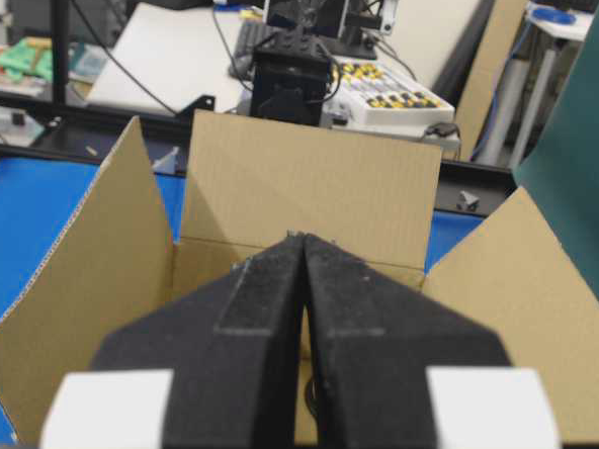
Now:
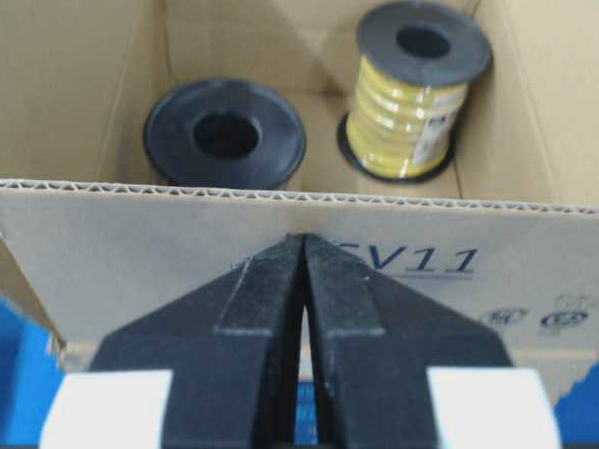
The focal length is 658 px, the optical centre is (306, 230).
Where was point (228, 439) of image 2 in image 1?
on the gripper
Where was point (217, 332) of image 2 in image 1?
on the gripper
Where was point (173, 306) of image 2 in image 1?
on the gripper
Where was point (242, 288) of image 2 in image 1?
on the gripper
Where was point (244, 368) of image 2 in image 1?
on the gripper
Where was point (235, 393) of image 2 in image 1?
on the gripper
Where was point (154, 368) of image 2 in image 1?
on the gripper
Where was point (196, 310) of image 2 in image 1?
on the gripper
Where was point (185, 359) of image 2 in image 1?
on the gripper
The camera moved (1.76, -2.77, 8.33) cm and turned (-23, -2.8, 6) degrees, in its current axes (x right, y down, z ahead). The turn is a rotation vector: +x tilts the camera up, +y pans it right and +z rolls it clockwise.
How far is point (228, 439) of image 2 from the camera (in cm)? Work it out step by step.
Match in image 1: it moves with the camera, so can't triangulate
Depth ≈ 7.6 cm
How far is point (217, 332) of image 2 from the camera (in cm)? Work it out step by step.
Match in image 1: it moves with the camera, so can't triangulate
Depth ≈ 9.8 cm
